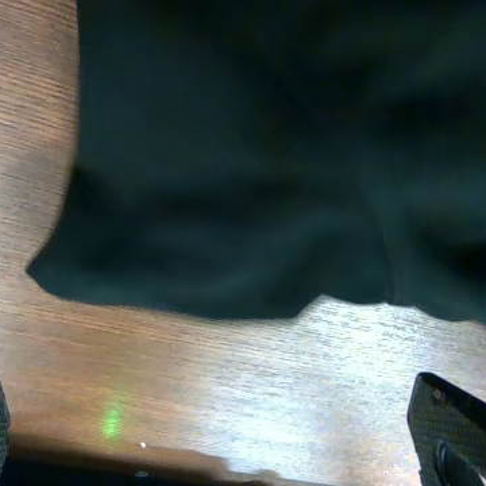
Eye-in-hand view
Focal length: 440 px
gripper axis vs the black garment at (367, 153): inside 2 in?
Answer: no
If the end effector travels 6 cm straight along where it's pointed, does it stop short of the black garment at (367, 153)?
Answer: yes
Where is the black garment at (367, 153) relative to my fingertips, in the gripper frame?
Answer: 2.5 in right, 1.1 in up, 4.0 in forward
